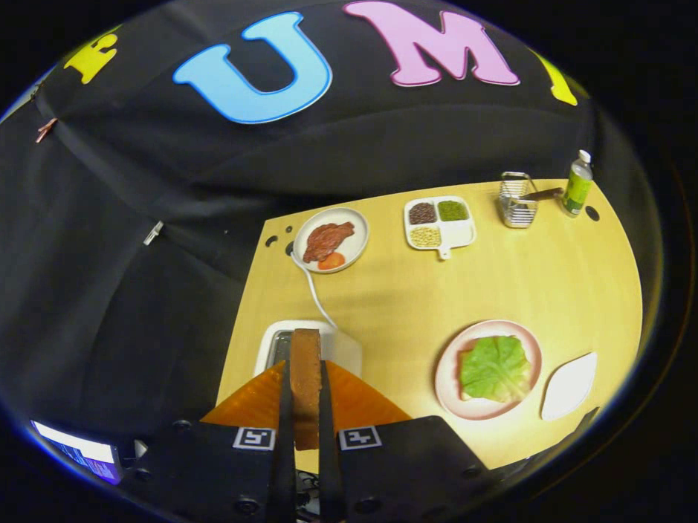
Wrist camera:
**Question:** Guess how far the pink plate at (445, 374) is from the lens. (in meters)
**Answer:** 0.352

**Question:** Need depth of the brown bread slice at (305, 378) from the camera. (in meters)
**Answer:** 0.104

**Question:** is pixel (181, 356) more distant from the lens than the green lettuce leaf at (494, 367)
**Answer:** Yep.

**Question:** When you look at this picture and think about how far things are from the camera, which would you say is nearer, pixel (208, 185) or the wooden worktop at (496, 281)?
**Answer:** wooden worktop at (496, 281)

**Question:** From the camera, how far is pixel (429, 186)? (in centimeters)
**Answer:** 65.5

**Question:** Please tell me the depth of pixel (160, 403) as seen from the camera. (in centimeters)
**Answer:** 47.9

